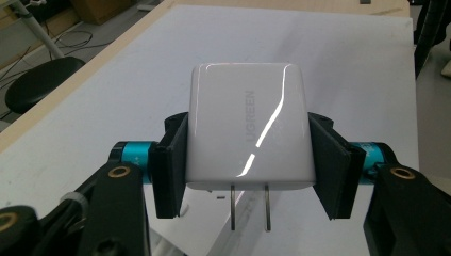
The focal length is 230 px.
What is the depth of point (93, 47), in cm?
196.0
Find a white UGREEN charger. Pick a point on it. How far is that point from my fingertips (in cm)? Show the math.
Where the fingertips would meet: pixel (245, 143), depth ≈ 11.4 cm
White UGREEN charger: pixel (251, 155), depth ≈ 9.1 cm
Forward = object depth - fingertip depth = 9.1 - 11.4 = -2.3 cm
Right of the fingertips ≈ 0.1 cm
Down from the fingertips ≈ 0.3 cm
Straight-line distance = √(forward² + right² + down²) = √((-2.3)² + 0.1² + 0.3²) = 2.3 cm
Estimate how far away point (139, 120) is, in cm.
33.2
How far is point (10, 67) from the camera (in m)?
1.87
